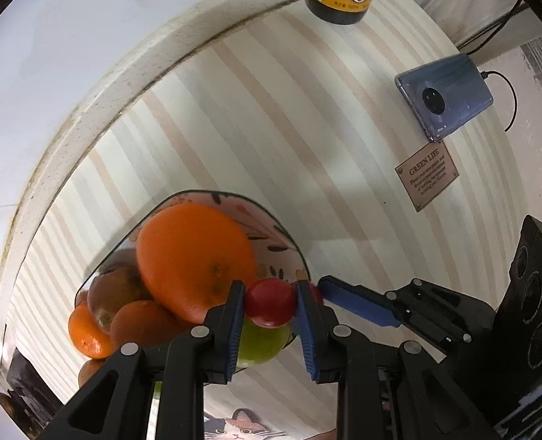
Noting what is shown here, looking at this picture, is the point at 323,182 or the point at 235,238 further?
the point at 323,182

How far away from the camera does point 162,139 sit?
0.189 metres

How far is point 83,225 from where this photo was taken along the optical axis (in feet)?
0.653

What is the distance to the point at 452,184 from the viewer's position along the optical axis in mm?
191

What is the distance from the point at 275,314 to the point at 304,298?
0.055ft

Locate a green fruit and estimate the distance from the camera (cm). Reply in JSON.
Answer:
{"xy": [262, 341], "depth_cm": 15.2}

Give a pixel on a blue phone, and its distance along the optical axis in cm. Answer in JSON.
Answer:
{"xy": [445, 96], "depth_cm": 17.3}

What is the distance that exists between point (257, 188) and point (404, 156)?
0.458 ft

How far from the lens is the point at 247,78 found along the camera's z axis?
0.596 ft

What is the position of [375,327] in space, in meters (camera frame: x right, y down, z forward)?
(0.109, 0.111, 0.209)

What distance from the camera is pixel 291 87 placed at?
0.599ft

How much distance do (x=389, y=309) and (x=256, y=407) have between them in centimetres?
22.5

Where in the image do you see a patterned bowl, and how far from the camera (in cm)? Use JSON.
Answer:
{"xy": [281, 236], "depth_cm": 17.1}

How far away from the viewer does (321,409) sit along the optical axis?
22.5 cm

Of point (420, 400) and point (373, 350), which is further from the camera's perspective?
point (373, 350)

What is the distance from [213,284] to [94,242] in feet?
0.580

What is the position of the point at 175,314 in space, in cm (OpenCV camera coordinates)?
(-5.9, 5.9, 13.0)

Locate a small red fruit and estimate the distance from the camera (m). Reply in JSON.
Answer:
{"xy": [270, 303], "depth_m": 0.107}

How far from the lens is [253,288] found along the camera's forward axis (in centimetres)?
11.3

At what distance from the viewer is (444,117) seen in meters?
0.176

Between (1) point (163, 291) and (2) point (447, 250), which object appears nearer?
(1) point (163, 291)
